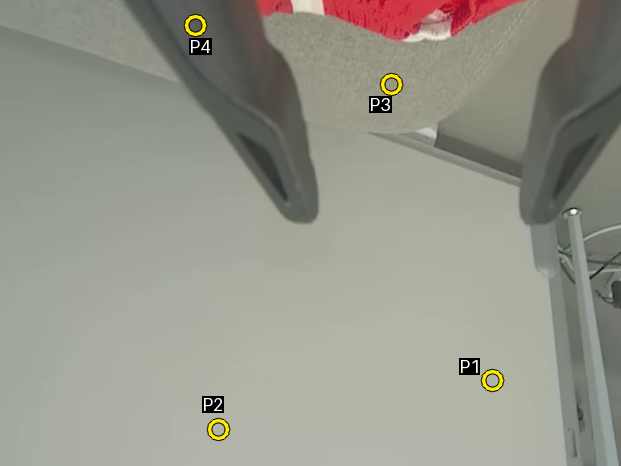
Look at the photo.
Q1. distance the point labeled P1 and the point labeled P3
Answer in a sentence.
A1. The distance is about 0.460 m.

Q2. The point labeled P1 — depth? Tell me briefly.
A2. Somewhere near 0.676 m.

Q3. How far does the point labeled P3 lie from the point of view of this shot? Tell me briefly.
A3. Looks like 0.383 m.

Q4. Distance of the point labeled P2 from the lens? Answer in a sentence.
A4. It's about 0.543 m away.

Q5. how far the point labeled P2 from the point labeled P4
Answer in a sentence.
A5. The distance is about 0.528 m.

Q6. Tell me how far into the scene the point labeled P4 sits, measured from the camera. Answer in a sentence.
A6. I'd say 0.069 m.

